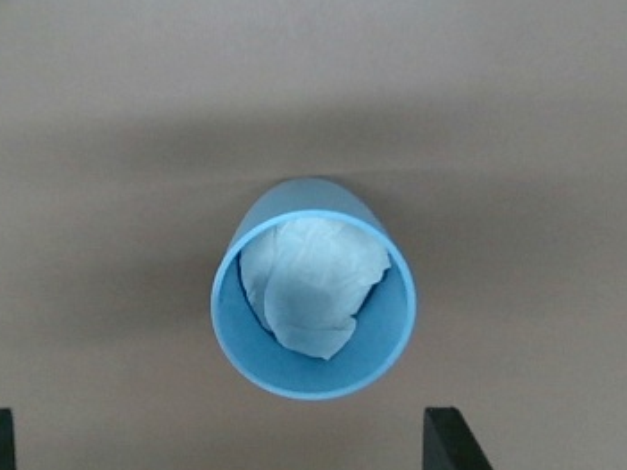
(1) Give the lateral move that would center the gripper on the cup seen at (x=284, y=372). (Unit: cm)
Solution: 2 cm right
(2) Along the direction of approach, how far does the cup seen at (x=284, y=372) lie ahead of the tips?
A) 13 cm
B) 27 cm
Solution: A)
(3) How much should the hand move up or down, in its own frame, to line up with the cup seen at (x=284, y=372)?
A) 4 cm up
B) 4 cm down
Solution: B)
